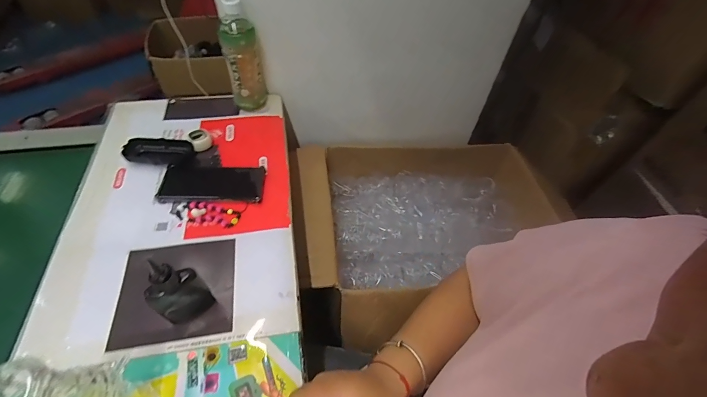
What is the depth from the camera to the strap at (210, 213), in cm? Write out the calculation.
Opposite edges: (170, 209), (240, 217)
Real size parallel to the image plane ≈ 11.1 cm
Size in the image = √((240 - 170)² + (217 - 209)²) = 70 px
Focal length ≈ 330 px
Distance = focal length × real size / size in the image = 330 × 11.1 / 70 = 52.3 cm
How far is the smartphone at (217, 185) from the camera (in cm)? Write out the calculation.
Opposite edges: (160, 185), (263, 185)
Real size parallel to the image plane ≈ 17.5 cm
Size in the image = 263 - 160 = 103 px
Distance = focal length × real size / size in the image = 330 × 17.5 / 103 = 56.1 cm
